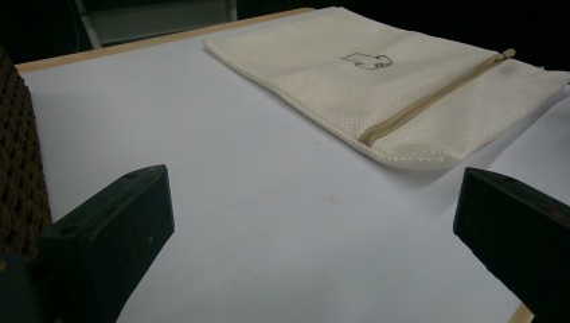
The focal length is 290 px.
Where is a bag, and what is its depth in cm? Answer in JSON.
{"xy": [390, 74], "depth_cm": 36.9}
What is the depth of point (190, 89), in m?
0.34
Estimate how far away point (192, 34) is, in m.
0.48
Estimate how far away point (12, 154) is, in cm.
18.8
